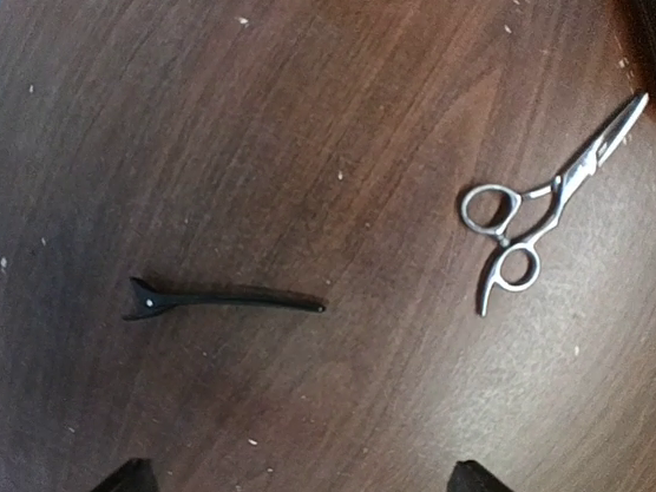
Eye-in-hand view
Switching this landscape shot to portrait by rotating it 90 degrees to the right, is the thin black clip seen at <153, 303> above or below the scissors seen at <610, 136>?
Above.
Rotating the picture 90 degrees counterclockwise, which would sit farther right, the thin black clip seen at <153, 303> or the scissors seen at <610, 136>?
The thin black clip.
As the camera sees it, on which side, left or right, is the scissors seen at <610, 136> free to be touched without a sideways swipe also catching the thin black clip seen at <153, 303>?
Right.
